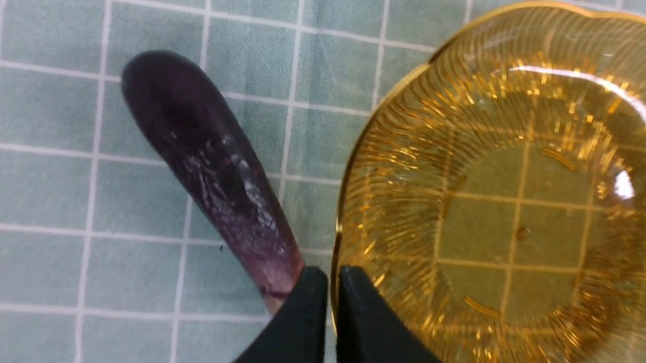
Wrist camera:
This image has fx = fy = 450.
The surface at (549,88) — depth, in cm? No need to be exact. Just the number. 27
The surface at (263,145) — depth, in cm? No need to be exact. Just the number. 26
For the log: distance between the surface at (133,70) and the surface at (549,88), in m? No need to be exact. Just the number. 0.23
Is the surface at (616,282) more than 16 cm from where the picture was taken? yes
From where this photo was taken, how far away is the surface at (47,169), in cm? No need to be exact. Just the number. 24
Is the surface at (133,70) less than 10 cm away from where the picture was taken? no
